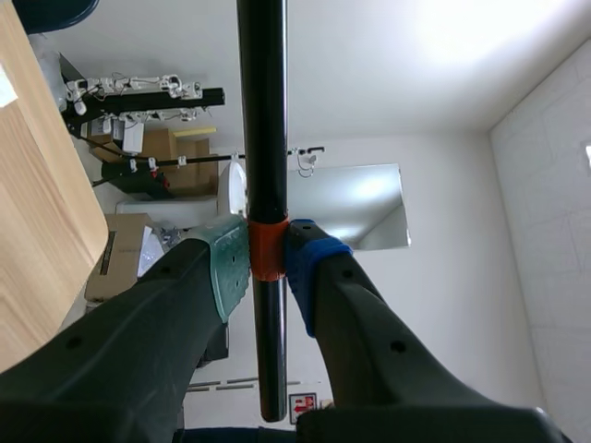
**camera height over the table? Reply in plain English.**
The camera is 11.4 inches above the table.

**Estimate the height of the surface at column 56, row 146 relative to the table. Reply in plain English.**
Measured up from the table, the surface at column 56, row 146 is at 0.0 inches.

